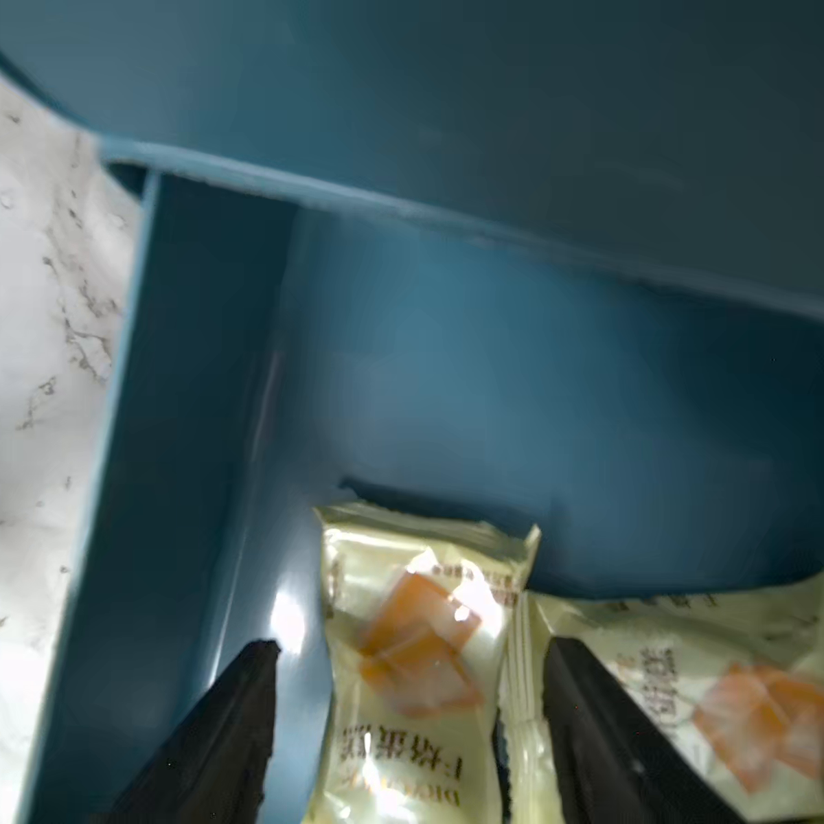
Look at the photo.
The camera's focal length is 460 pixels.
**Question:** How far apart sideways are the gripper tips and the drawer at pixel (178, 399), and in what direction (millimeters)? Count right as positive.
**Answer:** -43

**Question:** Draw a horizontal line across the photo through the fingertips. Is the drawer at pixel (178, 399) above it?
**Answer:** yes

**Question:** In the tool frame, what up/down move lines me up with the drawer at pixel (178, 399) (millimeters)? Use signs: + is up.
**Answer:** 50

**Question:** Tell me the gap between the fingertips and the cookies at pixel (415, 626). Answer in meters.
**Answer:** 0.009

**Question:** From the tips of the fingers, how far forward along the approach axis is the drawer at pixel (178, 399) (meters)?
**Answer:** 0.016

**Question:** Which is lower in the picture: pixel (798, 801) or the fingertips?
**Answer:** pixel (798, 801)

